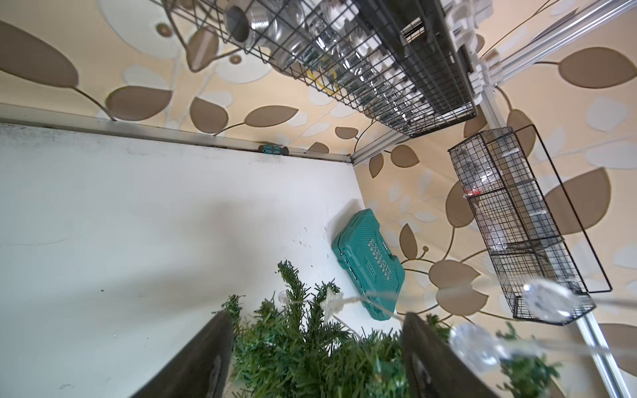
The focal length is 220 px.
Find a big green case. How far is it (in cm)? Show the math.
Location: (375, 270)
Opposite edges: (348, 223), (394, 308)
Size in pixels = √((394 - 348)² + (308 - 223)²) = 97 px
Real size ≈ 25.3 cm
Depth = focal length × real size / size in pixels = 220 × 25.3 / 97 = 57.4 cm
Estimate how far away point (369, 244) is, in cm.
62.4
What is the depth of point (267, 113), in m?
0.464
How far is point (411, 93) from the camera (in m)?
0.234
